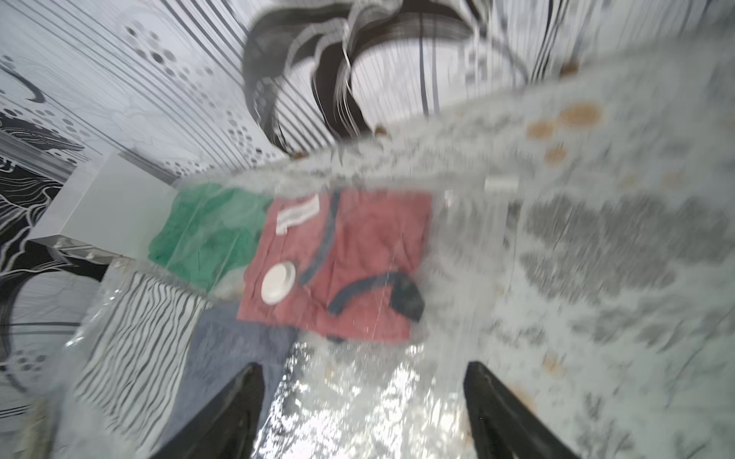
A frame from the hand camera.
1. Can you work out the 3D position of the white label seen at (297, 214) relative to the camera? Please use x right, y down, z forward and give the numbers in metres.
(-0.101, -0.021, 0.390)
